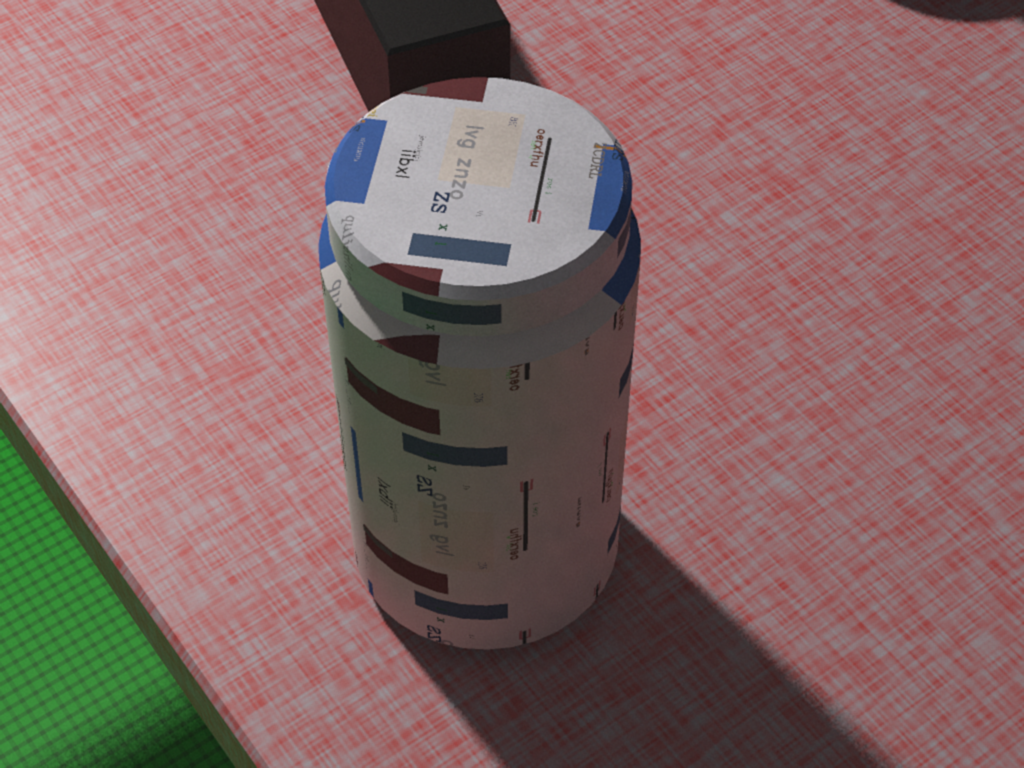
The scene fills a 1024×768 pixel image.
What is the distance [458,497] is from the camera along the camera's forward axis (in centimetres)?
41.8

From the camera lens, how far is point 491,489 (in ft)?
1.361

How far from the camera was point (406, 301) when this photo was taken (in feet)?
1.227

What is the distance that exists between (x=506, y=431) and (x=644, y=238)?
0.177m

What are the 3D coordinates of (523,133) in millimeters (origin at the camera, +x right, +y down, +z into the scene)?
(2, -52, 394)

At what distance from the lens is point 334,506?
1.651 ft

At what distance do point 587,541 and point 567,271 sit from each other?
0.324 ft

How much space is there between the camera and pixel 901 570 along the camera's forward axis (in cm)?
49.1

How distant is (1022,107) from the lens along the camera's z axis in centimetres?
59.7

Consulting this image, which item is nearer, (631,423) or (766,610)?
(766,610)

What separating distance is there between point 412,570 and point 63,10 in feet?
0.901

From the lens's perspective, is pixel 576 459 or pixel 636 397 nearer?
pixel 576 459

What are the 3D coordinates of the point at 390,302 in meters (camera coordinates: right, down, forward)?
(-0.024, -0.016, 0.377)

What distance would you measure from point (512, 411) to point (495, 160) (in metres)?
0.052

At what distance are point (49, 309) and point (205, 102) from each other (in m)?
0.094

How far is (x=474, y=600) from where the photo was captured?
1.481ft

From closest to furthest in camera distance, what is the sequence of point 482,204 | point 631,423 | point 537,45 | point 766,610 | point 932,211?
1. point 482,204
2. point 766,610
3. point 631,423
4. point 932,211
5. point 537,45

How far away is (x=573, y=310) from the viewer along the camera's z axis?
1.251 feet

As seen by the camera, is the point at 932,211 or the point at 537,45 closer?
the point at 932,211

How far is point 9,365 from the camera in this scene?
1.748 feet

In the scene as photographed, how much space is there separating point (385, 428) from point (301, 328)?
0.139 metres

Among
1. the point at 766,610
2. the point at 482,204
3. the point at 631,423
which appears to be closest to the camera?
the point at 482,204

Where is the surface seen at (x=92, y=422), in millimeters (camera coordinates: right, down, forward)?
(-116, 11, 520)
